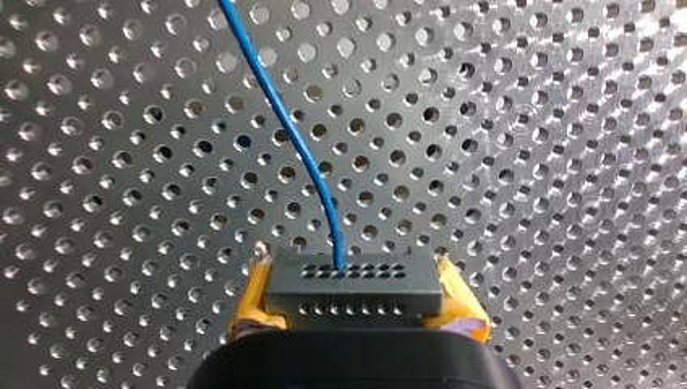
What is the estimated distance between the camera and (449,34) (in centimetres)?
25.0

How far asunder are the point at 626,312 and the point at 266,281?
27.0cm

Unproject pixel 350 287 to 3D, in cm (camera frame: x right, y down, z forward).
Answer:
(0.1, 2.0, 12.4)

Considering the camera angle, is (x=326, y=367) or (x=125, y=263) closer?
(x=326, y=367)

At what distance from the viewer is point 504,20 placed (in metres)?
0.25

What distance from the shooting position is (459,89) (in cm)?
25.9

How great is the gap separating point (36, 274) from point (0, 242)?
0.079 feet

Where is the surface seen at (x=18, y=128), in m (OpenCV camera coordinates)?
(-0.160, -0.039, 0.240)

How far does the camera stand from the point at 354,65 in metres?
0.25

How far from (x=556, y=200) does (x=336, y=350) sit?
23.4 cm

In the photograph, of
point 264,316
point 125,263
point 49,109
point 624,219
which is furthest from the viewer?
point 624,219

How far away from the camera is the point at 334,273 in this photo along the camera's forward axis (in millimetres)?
129

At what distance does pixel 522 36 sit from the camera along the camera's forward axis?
10.04 inches

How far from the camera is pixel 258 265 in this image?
0.14 metres

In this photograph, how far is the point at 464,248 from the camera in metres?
0.28

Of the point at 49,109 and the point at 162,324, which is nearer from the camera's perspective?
the point at 49,109

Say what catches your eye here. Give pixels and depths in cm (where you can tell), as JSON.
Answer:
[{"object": "black connector", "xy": [354, 284], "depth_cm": 12.4}, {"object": "desk", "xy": [525, 162], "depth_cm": 27.4}, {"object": "blue cable", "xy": [284, 122]}]

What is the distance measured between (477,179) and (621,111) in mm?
88
